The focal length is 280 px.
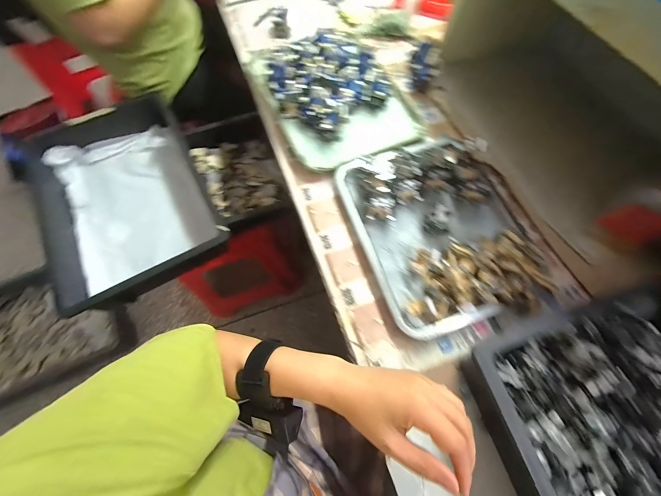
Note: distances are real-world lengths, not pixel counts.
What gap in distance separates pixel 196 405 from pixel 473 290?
35.9 centimetres

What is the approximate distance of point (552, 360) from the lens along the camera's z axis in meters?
0.36

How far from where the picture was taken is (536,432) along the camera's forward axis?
0.30 m

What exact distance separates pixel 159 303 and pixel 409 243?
1086mm

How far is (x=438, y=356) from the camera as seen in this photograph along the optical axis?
0.40 meters

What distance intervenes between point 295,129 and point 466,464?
0.53 m

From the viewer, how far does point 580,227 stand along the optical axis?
0.48 meters

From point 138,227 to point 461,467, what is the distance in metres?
0.71

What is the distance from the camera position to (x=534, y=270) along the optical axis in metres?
0.43

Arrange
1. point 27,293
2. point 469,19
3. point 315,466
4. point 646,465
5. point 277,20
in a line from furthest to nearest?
point 27,293 → point 277,20 → point 469,19 → point 315,466 → point 646,465

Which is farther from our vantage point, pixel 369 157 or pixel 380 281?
pixel 369 157

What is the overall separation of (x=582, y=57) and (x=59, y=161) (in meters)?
1.09

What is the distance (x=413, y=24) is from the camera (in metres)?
0.64

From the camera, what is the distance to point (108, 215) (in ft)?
2.08

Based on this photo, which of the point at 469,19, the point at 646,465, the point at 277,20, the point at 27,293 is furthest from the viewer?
the point at 27,293

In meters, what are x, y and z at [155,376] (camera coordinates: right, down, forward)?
(-0.135, 0.099, 0.216)

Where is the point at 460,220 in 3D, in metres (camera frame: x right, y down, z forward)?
(0.223, -0.047, 0.480)

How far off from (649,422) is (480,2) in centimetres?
66.1

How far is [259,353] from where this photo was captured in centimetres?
29.0

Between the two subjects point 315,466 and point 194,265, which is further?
point 194,265

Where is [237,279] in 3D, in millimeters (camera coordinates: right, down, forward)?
(-314, 107, 941)

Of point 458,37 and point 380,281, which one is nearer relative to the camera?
point 380,281

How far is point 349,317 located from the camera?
1.363 ft
